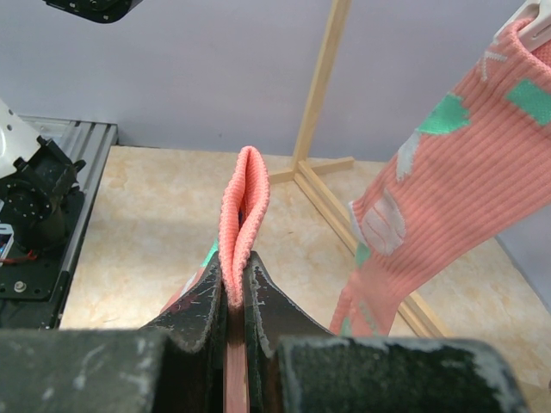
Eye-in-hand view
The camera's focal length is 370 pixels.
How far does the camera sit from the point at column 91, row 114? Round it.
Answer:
Roughly 28 inches.
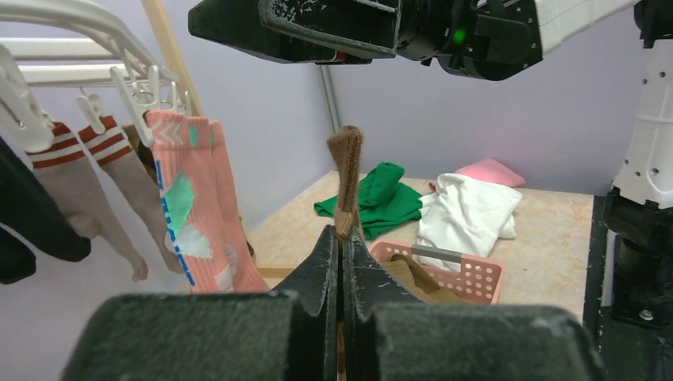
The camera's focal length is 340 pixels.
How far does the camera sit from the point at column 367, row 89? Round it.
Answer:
Roughly 40 inches.
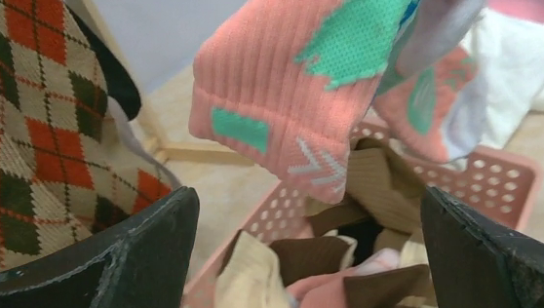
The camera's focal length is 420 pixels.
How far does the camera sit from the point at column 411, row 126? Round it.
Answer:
Roughly 10 inches.
